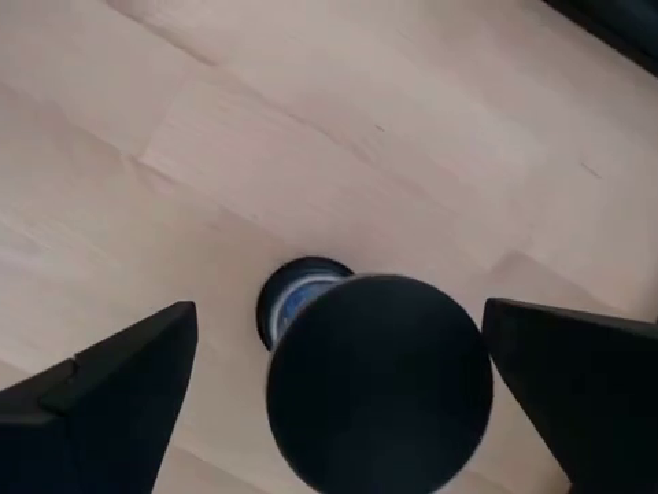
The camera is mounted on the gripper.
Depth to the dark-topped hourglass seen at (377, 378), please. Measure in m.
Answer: Approximately 0.087 meters.
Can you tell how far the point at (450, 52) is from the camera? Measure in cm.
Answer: Approximately 19.1 centimeters.
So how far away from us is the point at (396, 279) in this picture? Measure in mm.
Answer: Approximately 89 millimeters.
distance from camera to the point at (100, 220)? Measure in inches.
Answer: Approximately 6.7 inches.
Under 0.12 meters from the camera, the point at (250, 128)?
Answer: No.
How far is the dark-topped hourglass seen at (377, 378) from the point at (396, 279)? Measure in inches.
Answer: Approximately 0.8 inches.
